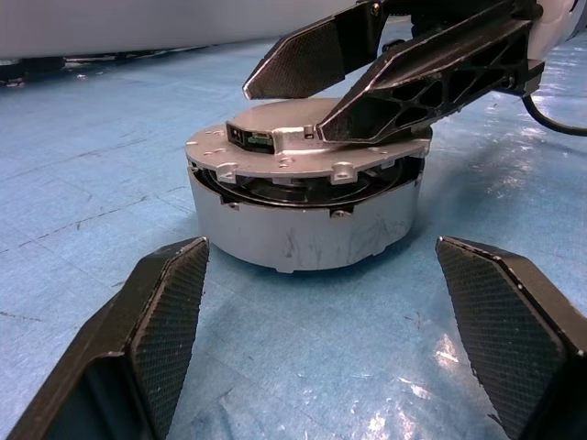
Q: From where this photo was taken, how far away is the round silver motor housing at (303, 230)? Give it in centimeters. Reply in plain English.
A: Its depth is about 11.6cm.
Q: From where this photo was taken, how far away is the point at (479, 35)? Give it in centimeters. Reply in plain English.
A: Its depth is about 11.0cm.
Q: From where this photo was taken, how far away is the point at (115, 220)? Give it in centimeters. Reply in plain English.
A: Its depth is about 17.2cm.
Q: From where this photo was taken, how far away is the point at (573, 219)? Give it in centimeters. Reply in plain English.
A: Its depth is about 16.3cm.
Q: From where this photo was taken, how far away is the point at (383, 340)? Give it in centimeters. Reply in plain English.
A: Its depth is about 11.0cm.
